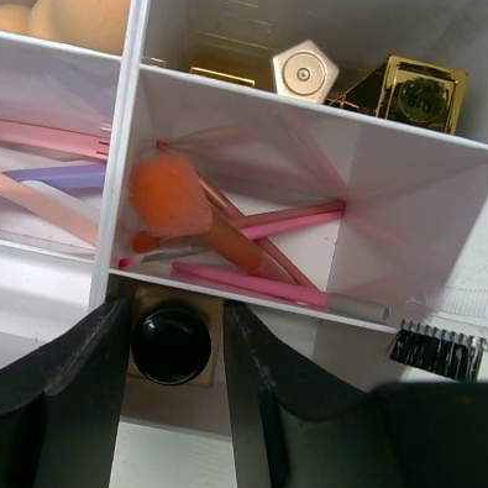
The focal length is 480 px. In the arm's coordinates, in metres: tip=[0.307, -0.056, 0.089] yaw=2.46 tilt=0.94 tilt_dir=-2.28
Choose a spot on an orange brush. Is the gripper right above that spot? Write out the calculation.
Orange brush: at (167, 195)
Where the gripper would land: (176, 308)
Gap right in the image ≈ -0.002 m
Gap up in the image ≈ 0.032 m
Image right, in the arm's axes = (cos(yaw), sin(yaw)) = (cos(2.46), sin(2.46)) = (-0.777, 0.630)
Image up, in the arm's axes = (-sin(yaw), cos(yaw)) = (-0.630, -0.777)
Move = gap right × image right + gap up × image up = -0.002 × (-0.777, 0.630) + 0.032 × (-0.630, -0.777) = (-0.019, -0.026) m
Target = tip + move = (0.307, -0.056) + (-0.019, -0.026) = (0.288, -0.082) m
Length of the move = √((-0.019)² + (-0.026)²) = 0.032 m
Lined up (within 0.02 m)? 0.032 ≥ 0.02, so no
